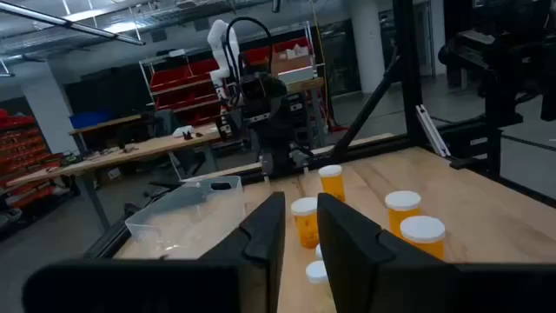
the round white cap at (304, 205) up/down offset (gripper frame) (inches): 6.1 down
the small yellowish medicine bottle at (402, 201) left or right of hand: right
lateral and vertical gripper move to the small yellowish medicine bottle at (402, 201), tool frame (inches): 6.0 right; 4.9 down
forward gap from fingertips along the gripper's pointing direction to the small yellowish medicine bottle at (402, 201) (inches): 9.2
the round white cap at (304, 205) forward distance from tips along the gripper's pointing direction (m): 0.277
